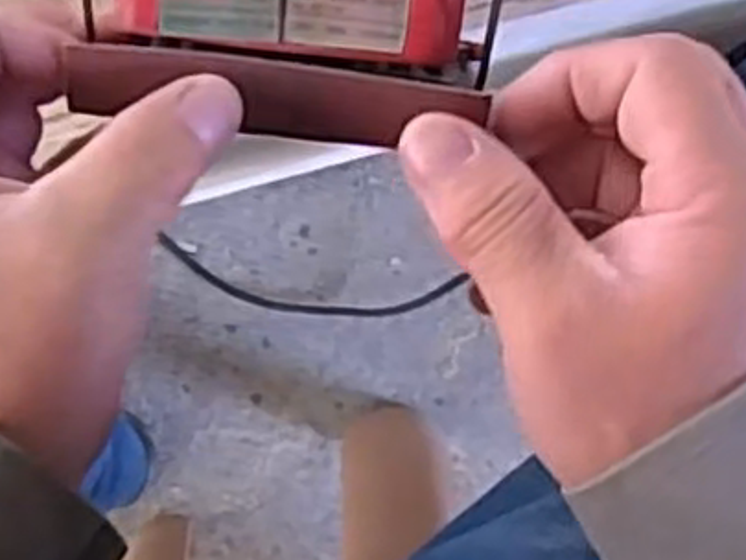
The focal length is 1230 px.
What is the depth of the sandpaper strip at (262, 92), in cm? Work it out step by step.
Edge pixels: (61, 74), (485, 120)
Physical span ≈ 11.2 cm
Span in pixels = √((485 − 61)² + (120 − 74)²) = 426 px
Depth = focal length × physical span ÷ span in pixels = 1230 × 11.2 ÷ 426 = 32.3 cm
